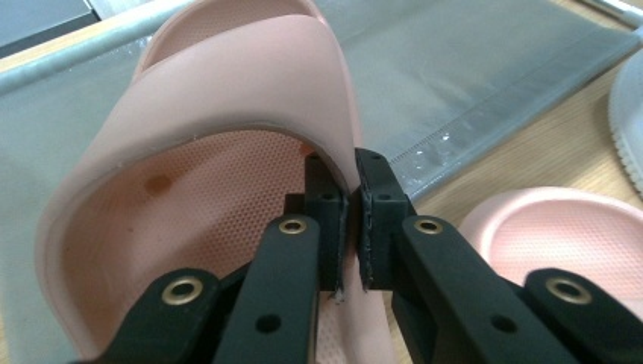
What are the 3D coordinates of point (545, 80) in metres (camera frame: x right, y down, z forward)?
(0.154, -0.071, 0.225)

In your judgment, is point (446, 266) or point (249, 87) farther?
point (249, 87)

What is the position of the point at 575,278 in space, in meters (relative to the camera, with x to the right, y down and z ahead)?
(0.049, 0.018, 0.062)

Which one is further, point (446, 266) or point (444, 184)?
point (444, 184)

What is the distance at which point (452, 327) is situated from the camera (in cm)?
5.4

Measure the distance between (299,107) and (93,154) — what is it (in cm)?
5.6

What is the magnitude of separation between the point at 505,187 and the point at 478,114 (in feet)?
0.174

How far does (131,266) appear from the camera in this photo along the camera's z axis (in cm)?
12.1

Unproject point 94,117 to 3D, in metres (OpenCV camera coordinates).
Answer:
(-0.160, -0.046, 0.230)

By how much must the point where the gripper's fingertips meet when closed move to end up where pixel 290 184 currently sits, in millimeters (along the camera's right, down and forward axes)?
(-24, -1, 34)

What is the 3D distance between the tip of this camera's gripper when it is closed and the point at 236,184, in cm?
6.0

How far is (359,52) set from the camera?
0.250 m

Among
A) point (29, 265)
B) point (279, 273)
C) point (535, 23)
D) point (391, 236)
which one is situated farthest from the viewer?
point (535, 23)

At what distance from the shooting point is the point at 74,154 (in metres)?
0.215

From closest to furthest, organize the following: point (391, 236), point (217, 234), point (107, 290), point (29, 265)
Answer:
point (391, 236) < point (107, 290) < point (217, 234) < point (29, 265)

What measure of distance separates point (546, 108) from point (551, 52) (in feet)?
0.192

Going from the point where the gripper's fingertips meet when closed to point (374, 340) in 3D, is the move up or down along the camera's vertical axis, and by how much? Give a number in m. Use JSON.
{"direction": "down", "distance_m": 0.051}

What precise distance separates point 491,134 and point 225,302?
195mm

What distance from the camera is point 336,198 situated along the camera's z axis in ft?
0.285

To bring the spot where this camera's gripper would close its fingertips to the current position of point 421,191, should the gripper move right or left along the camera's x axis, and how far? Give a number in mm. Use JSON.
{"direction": "right", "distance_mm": 47}

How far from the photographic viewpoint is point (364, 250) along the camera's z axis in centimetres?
8.7

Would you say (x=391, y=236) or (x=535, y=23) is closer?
(x=391, y=236)

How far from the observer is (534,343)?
0.154 ft

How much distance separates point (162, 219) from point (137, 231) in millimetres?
13

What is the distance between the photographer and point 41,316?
0.165 m

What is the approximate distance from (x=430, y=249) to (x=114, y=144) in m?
0.082

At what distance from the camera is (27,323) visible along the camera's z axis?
16.4 centimetres
